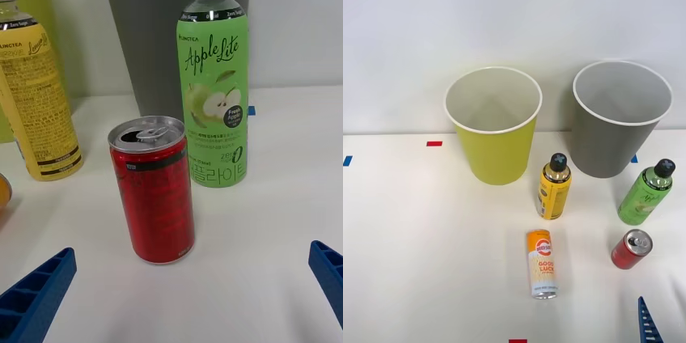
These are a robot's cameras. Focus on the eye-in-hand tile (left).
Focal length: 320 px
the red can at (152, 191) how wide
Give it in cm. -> It's about 5.0 cm across.
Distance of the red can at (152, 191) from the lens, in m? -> 0.206 m.
